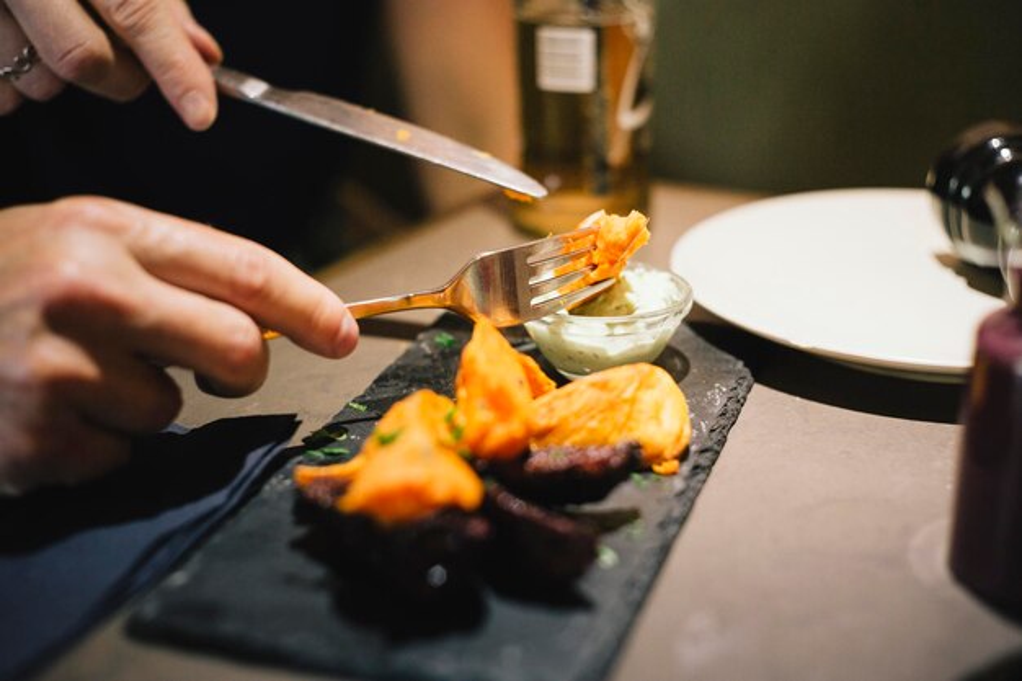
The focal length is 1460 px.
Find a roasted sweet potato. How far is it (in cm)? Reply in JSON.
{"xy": [404, 466], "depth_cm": 48.7}
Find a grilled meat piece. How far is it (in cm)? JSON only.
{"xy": [400, 547], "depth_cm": 48.3}
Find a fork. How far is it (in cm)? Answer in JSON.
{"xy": [505, 284], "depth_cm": 61.6}
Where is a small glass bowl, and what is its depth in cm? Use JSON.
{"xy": [614, 332], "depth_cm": 61.4}
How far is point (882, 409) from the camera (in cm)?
61.7
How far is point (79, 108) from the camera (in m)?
0.909
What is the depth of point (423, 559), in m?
0.483
